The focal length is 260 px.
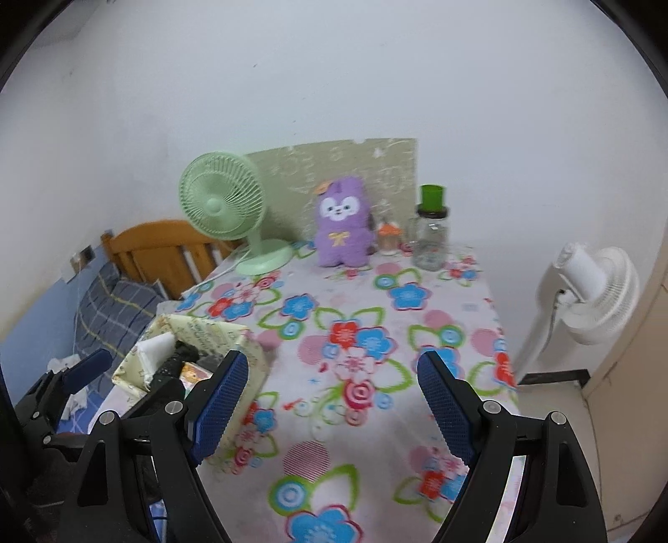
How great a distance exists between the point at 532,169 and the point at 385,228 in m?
0.44

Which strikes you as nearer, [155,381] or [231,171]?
[155,381]

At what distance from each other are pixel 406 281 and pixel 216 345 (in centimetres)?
39.5

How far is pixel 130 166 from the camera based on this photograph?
727 mm

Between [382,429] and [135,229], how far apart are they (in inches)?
46.99

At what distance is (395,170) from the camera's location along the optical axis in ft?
1.91

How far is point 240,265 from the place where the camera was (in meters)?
0.66

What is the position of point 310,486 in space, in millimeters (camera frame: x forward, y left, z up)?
(235, 25, -236)

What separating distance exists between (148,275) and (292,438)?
1.17 metres

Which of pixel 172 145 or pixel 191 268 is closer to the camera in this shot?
pixel 172 145

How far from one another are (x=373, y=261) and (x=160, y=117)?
0.86m

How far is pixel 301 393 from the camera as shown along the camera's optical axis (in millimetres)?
351

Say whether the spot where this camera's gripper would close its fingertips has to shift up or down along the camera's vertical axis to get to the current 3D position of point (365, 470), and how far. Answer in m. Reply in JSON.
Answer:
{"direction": "down", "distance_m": 0.182}

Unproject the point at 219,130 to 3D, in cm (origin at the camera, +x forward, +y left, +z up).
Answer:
(60.4, 32.9, 45.7)

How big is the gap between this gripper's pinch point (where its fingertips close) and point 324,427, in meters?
0.23

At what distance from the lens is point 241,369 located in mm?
107

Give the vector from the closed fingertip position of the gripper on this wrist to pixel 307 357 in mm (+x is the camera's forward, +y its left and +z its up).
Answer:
(276, 40, -79)

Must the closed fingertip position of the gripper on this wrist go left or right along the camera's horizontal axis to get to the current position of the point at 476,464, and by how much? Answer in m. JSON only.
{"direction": "right", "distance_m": 0.038}

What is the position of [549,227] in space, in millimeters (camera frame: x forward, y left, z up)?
(526, -622, 167)

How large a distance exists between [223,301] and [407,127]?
23.67 inches

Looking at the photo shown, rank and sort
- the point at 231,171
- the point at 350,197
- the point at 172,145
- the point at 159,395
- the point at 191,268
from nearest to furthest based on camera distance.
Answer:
the point at 159,395, the point at 231,171, the point at 350,197, the point at 172,145, the point at 191,268

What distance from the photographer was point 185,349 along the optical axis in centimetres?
34.2

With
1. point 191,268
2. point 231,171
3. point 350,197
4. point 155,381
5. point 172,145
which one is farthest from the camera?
point 191,268

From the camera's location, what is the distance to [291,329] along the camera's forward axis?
46.3 centimetres

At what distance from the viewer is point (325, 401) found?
1.100 feet

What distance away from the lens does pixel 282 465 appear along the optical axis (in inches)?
10.28

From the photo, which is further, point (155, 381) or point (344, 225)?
point (344, 225)
